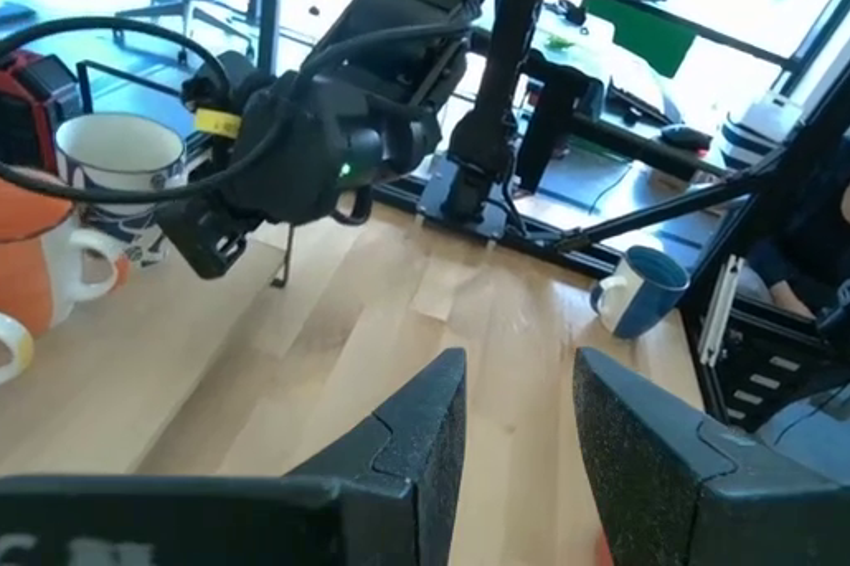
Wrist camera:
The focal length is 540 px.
Query: Would the left arm have the shorter reach to the orange mug at [18, 243], if arms stood at the photo's left and right edges?
Result: Yes
Query: Should the gripper head left in the camera's view if it wants to get sideways closer to the orange mug at [18, 243]?
Result: Yes
